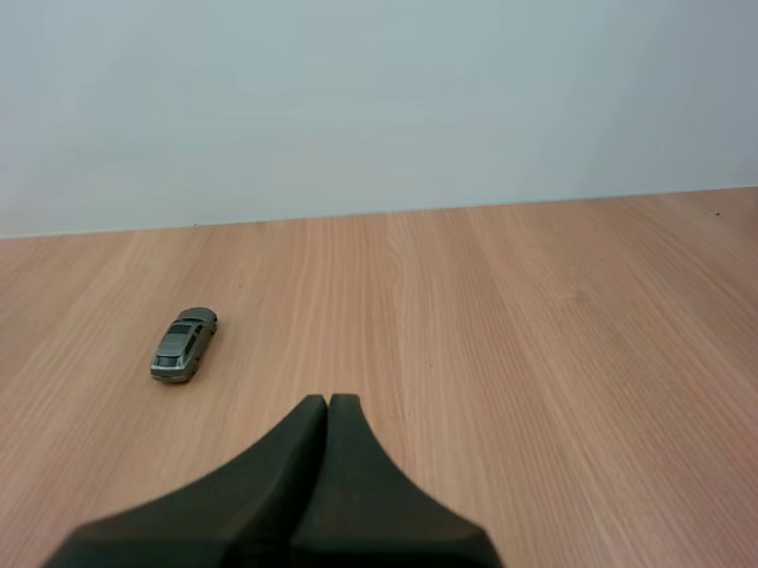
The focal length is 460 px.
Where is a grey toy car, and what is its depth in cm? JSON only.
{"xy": [178, 357], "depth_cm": 29.3}
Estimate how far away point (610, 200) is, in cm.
47.9
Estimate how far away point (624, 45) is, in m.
0.40
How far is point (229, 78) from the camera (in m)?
0.40
